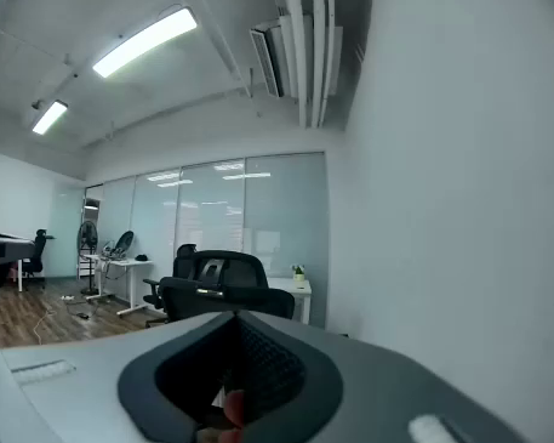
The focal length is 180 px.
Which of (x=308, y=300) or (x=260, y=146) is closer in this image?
(x=308, y=300)

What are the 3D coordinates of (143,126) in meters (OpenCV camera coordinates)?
(-2.515, -1.901, 2.759)

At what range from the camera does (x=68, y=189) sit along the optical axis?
2.492 m

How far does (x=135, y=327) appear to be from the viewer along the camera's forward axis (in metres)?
1.646

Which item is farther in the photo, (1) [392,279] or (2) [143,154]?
(2) [143,154]

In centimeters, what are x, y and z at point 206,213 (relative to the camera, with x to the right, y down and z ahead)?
(-95.2, -12.0, 237.3)

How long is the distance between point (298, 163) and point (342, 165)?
53.4cm

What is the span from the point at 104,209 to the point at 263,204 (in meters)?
3.251

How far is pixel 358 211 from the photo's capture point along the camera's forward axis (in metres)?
1.885

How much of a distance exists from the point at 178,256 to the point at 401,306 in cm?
196.5

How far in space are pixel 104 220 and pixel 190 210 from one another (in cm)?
215.0

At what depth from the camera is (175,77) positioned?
6.143 ft

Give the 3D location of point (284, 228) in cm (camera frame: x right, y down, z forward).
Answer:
(8.9, 8.7, 222.4)

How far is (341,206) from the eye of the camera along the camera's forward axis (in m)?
2.151

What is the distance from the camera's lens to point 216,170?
2.427 metres

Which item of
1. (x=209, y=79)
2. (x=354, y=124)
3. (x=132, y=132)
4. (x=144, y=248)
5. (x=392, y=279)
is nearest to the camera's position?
(x=392, y=279)

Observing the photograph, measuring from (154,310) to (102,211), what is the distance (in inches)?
92.19

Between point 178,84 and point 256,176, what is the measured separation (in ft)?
5.851

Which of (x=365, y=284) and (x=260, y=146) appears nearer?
(x=365, y=284)

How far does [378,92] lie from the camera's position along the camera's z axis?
3.749ft

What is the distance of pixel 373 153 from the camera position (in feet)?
4.693

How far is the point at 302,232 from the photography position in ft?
7.190

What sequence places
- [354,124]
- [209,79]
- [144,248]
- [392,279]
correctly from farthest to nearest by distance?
[144,248] > [209,79] > [354,124] > [392,279]
